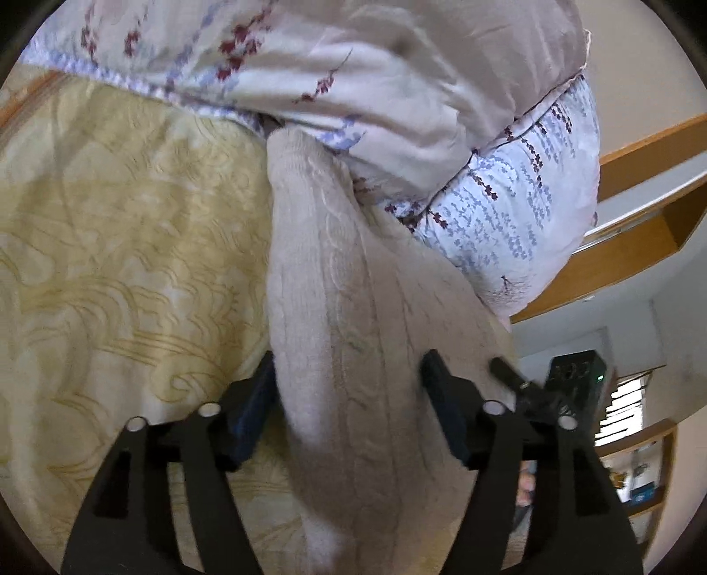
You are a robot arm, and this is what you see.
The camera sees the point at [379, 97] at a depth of 14.3 cm.
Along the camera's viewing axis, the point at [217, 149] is 13.4 cm out.
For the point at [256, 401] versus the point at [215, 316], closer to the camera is the point at [256, 401].
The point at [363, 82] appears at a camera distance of 13.3 cm.
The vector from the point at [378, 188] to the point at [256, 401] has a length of 18.3 cm.
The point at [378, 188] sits 21.1 cm from the camera.
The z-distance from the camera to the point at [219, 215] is 12.4 cm.
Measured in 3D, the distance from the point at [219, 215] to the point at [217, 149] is 4.9 cm.
